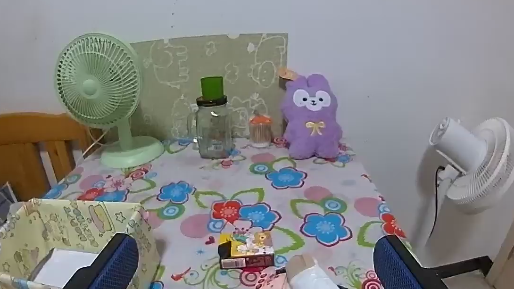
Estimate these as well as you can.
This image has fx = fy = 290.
Answer right or left: where is the purple plush seen at (308, 107) relative to the pale yellow fabric bin seen at (41, 226) in the photo?
Answer: right
The purple plush seen at (308, 107) narrower than 8cm?
Answer: No.
Thinking about the purple plush seen at (308, 107), would the pale yellow fabric bin seen at (41, 226) need to go farther away from the camera or closer to the camera to end up in the same spot?
Answer: farther
in this photo, which way does the barcode seen at (240, 262) have to slide to end up at the pale yellow fabric bin seen at (41, 226): right or left?
Answer: left
depth check: moving the barcode seen at (240, 262) to the purple plush seen at (308, 107), does it go closer to the camera or farther from it?
Answer: farther
is the purple plush seen at (308, 107) down or up from the pale yellow fabric bin seen at (41, 226) in the photo? one word answer
Answer: up
Up or down in the image: which way must the barcode seen at (240, 262) move to reach the purple plush seen at (308, 107)?
Answer: up
